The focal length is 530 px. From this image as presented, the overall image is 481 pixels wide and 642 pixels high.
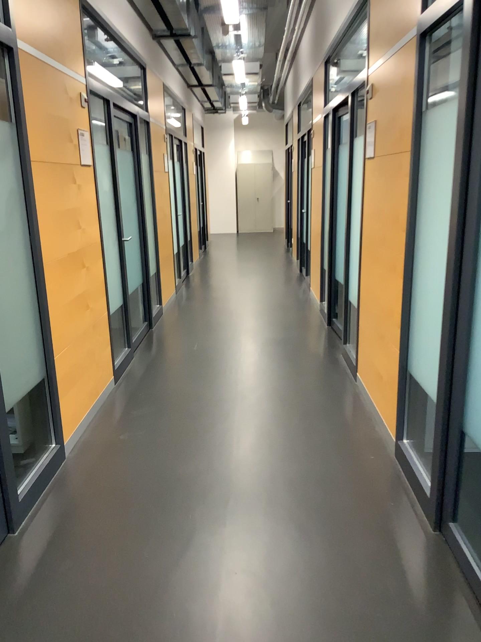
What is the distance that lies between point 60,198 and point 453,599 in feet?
8.52

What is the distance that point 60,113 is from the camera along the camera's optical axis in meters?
2.87

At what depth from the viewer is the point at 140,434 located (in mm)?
3180

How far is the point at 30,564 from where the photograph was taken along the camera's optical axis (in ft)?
6.88

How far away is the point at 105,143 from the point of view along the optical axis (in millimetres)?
3795

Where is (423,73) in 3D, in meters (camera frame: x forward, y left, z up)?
(2.26, -0.78, 1.02)

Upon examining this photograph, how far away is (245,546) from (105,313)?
81.7 inches

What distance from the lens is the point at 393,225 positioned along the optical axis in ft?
9.23

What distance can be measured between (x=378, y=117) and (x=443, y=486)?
2.08 metres

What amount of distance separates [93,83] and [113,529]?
2736mm

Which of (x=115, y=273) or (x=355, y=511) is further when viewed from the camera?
(x=115, y=273)

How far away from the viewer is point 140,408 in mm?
3543

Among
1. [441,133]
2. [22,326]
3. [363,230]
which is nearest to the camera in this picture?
[441,133]

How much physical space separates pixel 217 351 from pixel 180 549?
2522 mm

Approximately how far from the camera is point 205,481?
2654 mm

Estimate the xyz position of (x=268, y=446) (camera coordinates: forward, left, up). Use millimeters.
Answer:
(2996, -162, -747)

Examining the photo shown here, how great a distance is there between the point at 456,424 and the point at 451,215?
2.59 ft

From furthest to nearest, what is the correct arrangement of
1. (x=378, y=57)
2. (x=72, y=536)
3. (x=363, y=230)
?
(x=363, y=230) → (x=378, y=57) → (x=72, y=536)

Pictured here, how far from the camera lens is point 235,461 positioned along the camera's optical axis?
9.33 feet

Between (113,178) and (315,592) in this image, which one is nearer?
(315,592)

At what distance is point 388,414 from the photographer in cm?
304

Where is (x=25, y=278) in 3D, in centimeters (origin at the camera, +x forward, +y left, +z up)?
(249, 101, 17)

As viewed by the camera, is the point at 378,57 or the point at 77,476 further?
the point at 378,57
